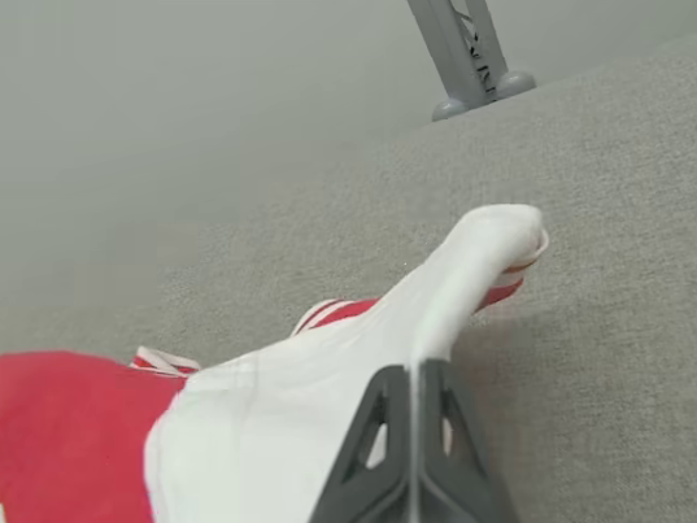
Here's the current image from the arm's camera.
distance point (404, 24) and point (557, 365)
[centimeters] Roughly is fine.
48 centimeters
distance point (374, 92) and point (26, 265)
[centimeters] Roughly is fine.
53 centimeters
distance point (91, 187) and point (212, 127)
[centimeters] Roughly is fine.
18 centimeters
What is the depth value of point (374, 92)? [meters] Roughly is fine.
0.65 meters
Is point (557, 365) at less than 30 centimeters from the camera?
yes
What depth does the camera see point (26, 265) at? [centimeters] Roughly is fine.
87 centimeters
